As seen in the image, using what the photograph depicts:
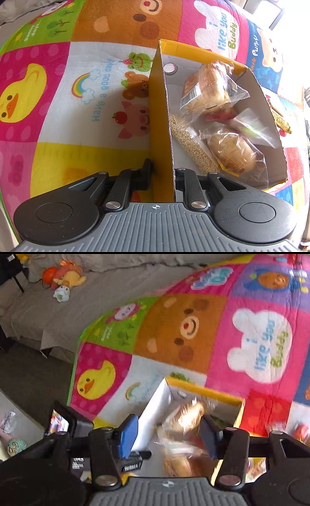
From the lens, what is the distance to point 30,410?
1347 millimetres

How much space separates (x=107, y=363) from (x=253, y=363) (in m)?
0.392

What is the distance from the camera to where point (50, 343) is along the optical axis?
45.23 inches

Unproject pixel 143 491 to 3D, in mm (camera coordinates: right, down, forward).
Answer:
(-4, 33, 55)

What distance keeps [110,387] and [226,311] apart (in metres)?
0.347

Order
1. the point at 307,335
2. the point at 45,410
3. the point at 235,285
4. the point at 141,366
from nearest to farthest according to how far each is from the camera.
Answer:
1. the point at 307,335
2. the point at 235,285
3. the point at 141,366
4. the point at 45,410

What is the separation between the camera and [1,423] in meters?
0.768

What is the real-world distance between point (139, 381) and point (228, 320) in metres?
0.263

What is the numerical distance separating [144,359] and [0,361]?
2247 mm

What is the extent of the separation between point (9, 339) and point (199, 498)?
2.584m

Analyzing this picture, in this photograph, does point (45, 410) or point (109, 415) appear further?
point (45, 410)

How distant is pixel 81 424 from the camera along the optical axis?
247 mm

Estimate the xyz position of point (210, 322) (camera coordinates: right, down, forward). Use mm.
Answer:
(123, -128, 439)

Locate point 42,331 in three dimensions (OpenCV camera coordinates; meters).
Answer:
(-0.713, -0.295, 1.146)

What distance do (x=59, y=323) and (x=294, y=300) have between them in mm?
1131

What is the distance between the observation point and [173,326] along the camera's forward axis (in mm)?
484

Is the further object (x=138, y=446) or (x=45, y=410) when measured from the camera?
(x=45, y=410)

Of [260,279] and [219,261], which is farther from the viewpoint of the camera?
[219,261]

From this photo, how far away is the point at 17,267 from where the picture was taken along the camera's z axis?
1699 mm

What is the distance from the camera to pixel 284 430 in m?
0.347

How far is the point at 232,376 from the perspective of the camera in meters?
0.431

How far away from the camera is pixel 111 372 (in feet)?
1.887

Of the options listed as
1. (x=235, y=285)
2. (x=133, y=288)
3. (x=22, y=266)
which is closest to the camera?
(x=235, y=285)
